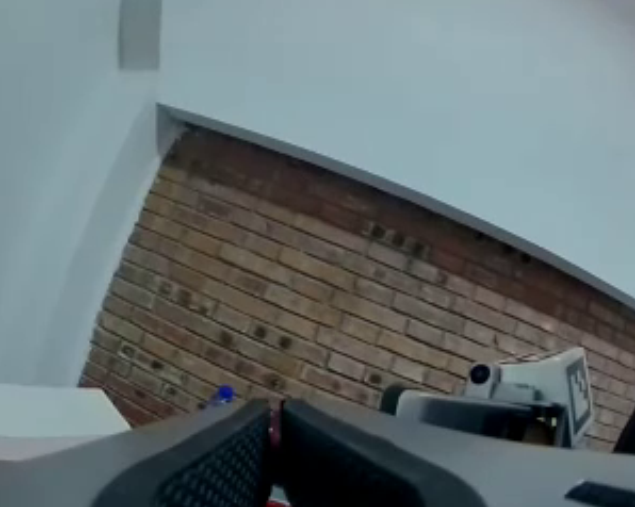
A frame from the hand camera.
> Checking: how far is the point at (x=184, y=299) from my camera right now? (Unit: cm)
Roughly 88.8 centimeters from the viewpoint.
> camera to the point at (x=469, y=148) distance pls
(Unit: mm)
Roughly 862 millimeters from the viewpoint.
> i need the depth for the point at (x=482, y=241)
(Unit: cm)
Roughly 98.0 centimeters from the viewpoint.
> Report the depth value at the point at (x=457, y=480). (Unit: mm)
Around 58 millimeters.
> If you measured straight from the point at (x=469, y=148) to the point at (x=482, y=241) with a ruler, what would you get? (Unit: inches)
Estimated: 11.7 inches.
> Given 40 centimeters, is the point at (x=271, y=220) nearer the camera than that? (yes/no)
no
